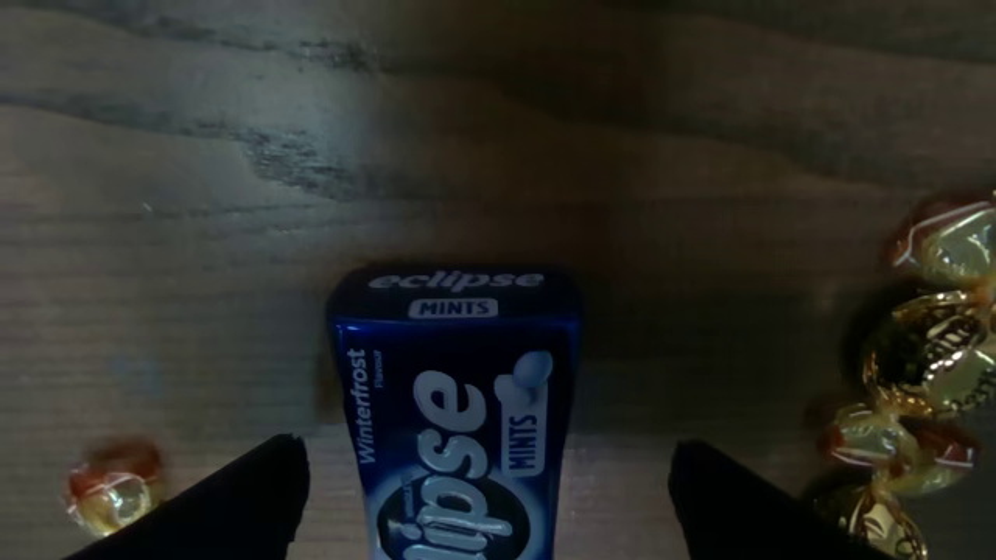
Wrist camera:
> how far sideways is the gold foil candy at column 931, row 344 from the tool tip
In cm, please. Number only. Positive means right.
7.4
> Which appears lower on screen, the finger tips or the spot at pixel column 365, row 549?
the spot at pixel column 365, row 549
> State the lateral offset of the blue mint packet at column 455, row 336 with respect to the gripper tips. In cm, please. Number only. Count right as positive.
-0.6
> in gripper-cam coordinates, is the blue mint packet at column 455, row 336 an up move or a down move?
up
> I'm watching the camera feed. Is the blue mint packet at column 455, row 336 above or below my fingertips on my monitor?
above
